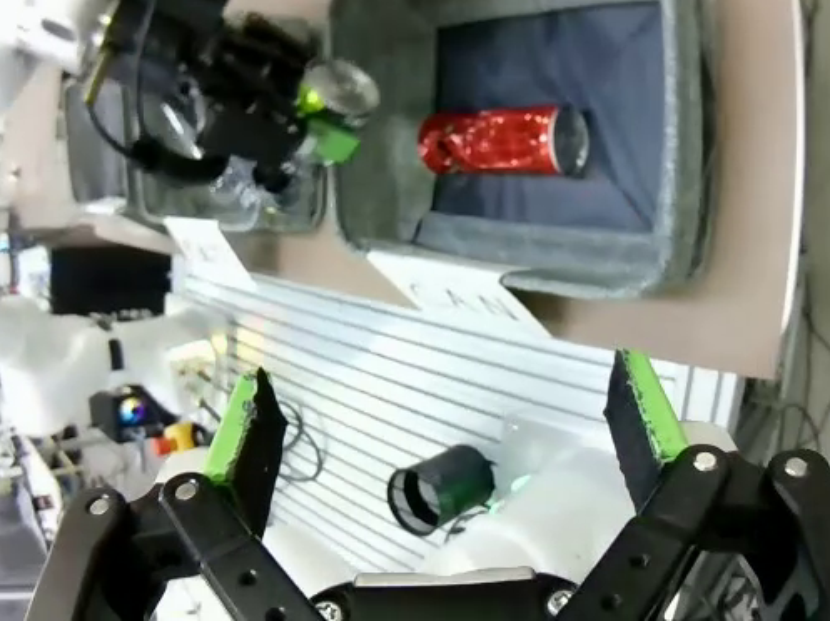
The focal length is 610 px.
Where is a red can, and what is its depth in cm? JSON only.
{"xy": [541, 141], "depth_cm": 40.7}
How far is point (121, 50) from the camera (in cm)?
30.6
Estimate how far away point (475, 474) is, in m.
0.660
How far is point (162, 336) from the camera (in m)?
1.021
